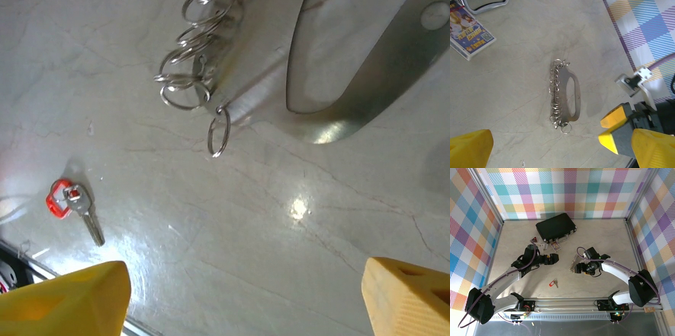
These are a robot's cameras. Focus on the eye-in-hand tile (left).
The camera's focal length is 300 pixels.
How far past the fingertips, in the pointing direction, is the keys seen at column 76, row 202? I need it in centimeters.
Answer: roughly 12.5 centimeters
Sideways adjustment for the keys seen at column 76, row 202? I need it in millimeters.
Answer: left: 129 millimeters
